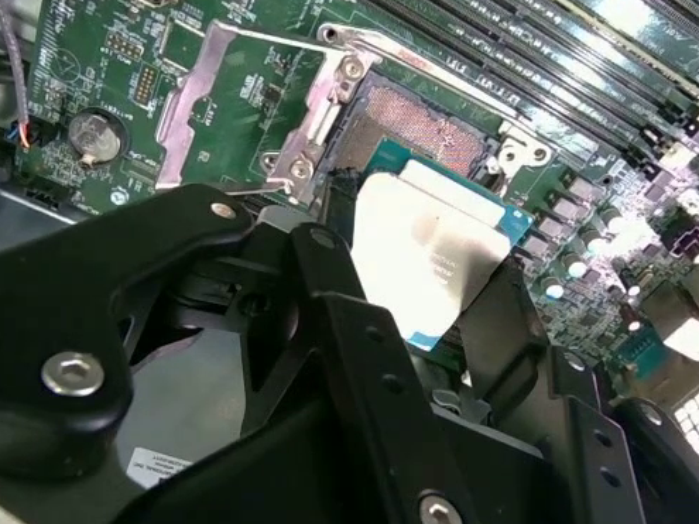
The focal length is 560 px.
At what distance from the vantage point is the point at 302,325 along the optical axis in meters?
0.10

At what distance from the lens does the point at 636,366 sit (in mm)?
275

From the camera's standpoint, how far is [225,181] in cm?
24.0

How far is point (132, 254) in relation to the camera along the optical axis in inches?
3.47

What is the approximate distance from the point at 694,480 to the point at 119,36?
0.22 meters

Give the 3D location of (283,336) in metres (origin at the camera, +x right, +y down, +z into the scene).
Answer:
(-0.013, 0.014, 0.107)

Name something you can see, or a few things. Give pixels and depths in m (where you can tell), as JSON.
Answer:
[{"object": "round silver coin battery", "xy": [99, 133], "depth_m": 0.227}, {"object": "cpu cover", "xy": [195, 99]}]

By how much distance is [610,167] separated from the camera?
22.4 cm

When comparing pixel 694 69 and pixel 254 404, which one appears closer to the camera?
pixel 254 404

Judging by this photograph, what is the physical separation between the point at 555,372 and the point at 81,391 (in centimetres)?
8.8

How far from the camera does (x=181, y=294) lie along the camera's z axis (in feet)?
0.35

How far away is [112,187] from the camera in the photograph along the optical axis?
24.6 cm

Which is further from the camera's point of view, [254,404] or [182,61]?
[182,61]

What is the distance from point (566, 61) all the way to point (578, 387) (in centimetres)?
13.9

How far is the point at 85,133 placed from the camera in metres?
0.23

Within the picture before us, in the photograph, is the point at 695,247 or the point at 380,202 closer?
the point at 380,202

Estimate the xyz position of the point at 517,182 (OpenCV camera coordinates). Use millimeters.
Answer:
(70, -33, 231)

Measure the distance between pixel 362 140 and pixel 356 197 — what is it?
3.36 inches
